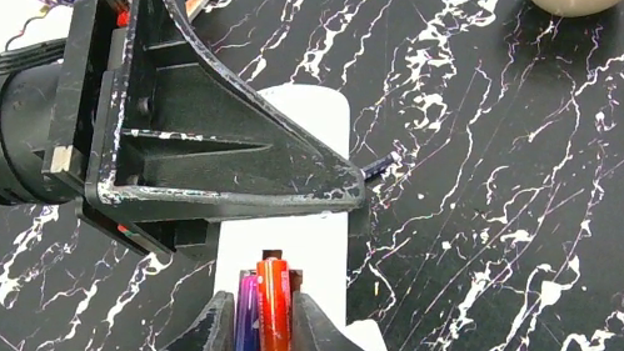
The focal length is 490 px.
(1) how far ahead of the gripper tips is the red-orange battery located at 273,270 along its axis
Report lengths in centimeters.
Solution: 1.1 cm.
